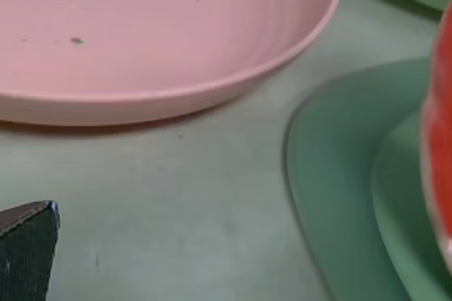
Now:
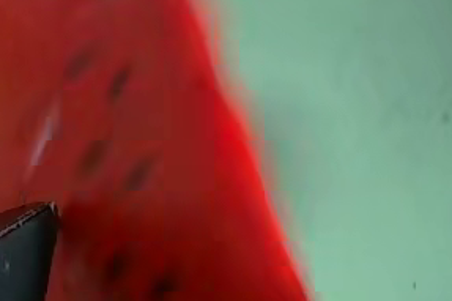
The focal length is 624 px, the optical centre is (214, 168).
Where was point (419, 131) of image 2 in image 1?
out of view
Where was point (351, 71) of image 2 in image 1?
out of view
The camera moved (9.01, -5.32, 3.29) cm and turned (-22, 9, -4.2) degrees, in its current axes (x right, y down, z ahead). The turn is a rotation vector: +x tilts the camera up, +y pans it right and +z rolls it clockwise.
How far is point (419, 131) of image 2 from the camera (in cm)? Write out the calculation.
In image 1: out of view, so can't triangulate
Estimated depth: about 21.0 cm
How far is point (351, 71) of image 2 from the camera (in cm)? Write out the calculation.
In image 1: out of view, so can't triangulate
Estimated depth: about 20.6 cm
